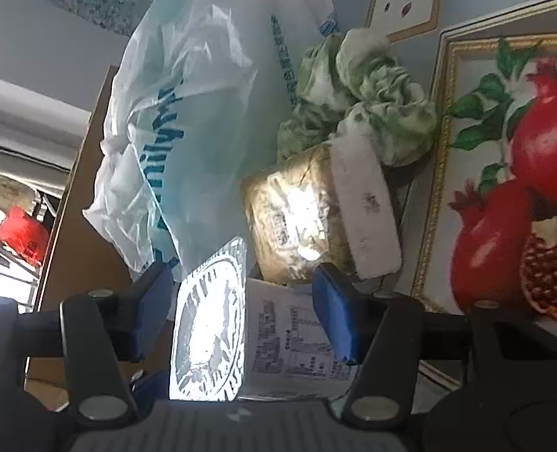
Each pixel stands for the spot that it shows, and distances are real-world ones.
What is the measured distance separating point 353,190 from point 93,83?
193.6cm

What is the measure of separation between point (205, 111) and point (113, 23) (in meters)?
2.151

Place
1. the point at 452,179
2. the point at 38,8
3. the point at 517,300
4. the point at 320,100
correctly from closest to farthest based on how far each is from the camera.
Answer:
the point at 517,300, the point at 452,179, the point at 320,100, the point at 38,8

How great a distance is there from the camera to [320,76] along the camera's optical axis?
0.204 meters

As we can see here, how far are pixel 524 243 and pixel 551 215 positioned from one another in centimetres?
1.2

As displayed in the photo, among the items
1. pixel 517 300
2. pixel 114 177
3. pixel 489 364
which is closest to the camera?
pixel 489 364

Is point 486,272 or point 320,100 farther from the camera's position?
point 320,100

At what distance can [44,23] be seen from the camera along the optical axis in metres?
1.790

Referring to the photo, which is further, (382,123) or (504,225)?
(382,123)

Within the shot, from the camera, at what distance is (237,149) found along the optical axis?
0.756ft

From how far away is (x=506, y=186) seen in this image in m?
0.135

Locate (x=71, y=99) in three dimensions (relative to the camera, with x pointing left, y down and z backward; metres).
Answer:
(0.855, -0.517, -1.724)

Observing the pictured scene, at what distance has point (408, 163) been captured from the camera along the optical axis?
18.0cm

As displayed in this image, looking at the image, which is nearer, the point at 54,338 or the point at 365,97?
the point at 54,338

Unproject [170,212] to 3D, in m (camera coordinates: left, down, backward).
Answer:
(0.055, -0.007, -0.234)

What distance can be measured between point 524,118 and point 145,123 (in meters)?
0.207

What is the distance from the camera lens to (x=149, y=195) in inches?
10.06

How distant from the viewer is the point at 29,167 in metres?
1.823

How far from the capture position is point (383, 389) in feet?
0.216

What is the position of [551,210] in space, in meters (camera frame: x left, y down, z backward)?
(-0.079, -0.003, -0.117)

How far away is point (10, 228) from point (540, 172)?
284.8 cm

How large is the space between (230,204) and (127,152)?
0.089 m

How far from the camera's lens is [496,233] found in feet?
0.446
